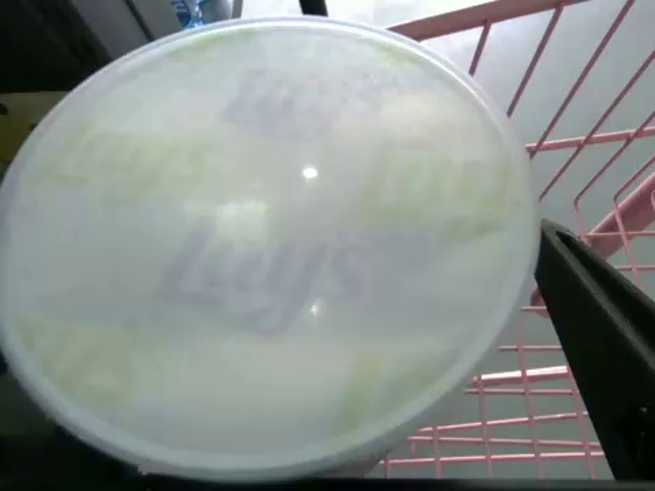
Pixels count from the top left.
More than 0.2 meters between the camera and pixel (124,29)? Answer yes or no.
Yes

Is pixel (22,177) farther from the camera than pixel (7,26), or is it the other way around?
pixel (7,26)

please estimate depth for pixel (44,45)
Report lengths in m.
0.263

